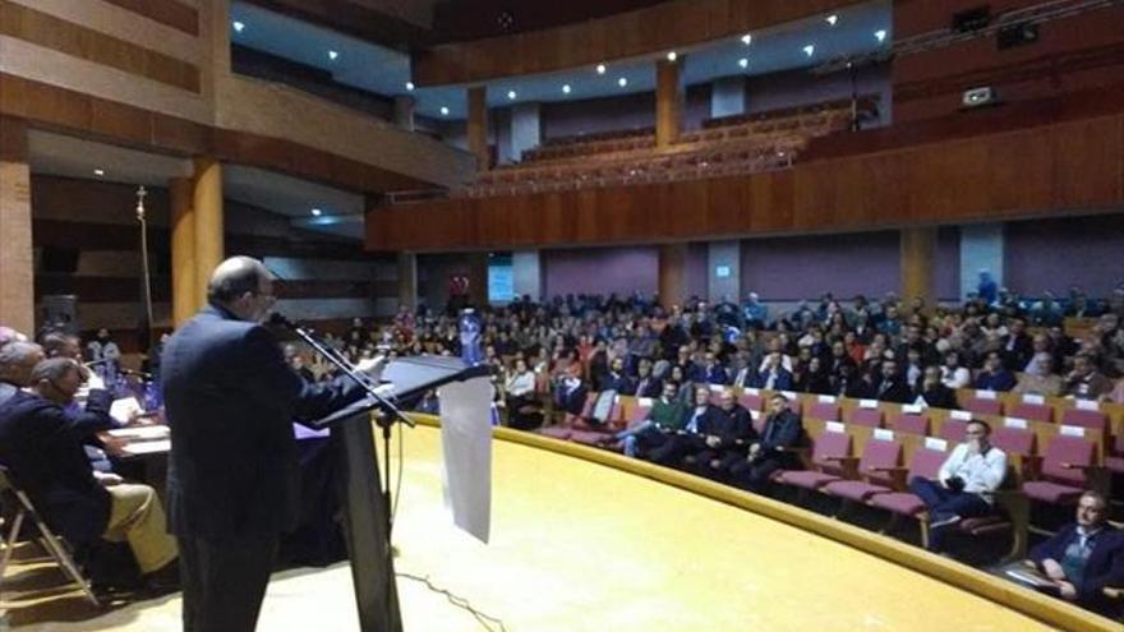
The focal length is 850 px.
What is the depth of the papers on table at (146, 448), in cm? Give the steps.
Edge pixels: (123, 450), (170, 445)
True size ≈ 16.0 cm
Size in the image = sqrt((170 - 123)^2 + (450 - 445)^2) = 47 px
Distance from the camera = focal length * true size / size in the image = 850 * 16.0 / 47 = 289.4 cm
